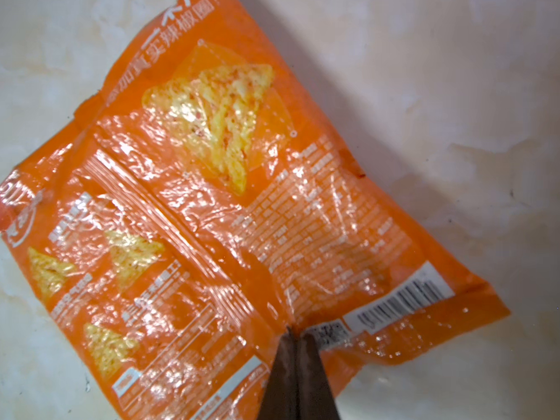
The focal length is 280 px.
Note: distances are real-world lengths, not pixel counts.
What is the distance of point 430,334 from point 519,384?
0.041 m

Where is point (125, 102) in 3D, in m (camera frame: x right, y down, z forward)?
(-0.053, -0.035, 0.098)

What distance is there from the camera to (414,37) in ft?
0.310

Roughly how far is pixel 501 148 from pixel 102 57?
0.157m

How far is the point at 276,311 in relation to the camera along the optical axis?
9.8cm

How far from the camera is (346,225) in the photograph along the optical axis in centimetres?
8.6

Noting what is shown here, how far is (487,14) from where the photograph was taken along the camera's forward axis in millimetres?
90

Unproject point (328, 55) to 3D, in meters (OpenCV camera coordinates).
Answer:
(0.018, -0.054, 0.100)

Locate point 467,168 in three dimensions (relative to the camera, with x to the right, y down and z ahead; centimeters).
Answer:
(6.7, -1.4, 9.6)

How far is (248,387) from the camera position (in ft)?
0.343

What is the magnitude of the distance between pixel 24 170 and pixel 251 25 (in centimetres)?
10.3

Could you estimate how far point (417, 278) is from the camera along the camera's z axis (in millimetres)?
83

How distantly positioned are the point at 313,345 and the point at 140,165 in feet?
0.263

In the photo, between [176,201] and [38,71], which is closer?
[176,201]

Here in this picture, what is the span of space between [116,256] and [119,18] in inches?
3.50

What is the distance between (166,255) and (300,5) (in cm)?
9.8

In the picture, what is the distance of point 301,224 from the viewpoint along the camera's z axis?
0.297ft

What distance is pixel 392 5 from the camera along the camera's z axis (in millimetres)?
95

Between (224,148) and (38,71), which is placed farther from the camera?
(38,71)

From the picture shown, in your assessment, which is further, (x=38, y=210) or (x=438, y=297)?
(x=38, y=210)

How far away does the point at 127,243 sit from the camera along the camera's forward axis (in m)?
0.105
